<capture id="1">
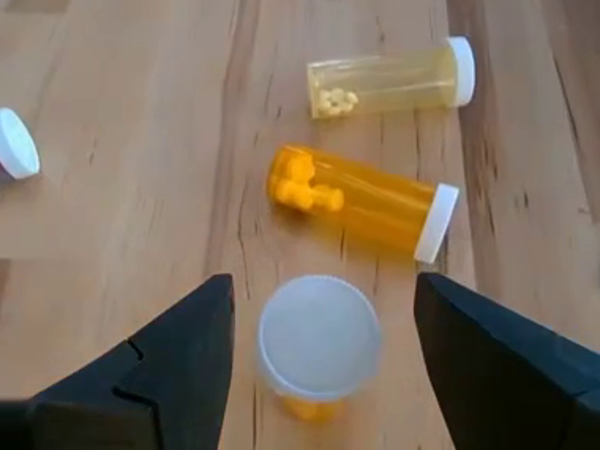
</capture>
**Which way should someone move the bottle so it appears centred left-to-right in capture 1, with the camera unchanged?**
left

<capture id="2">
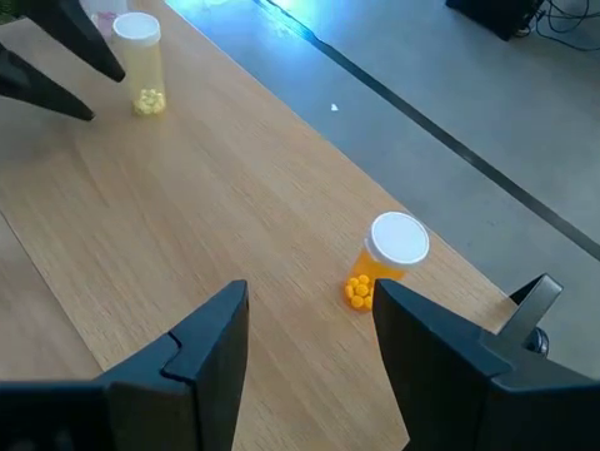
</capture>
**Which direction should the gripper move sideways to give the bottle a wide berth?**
left

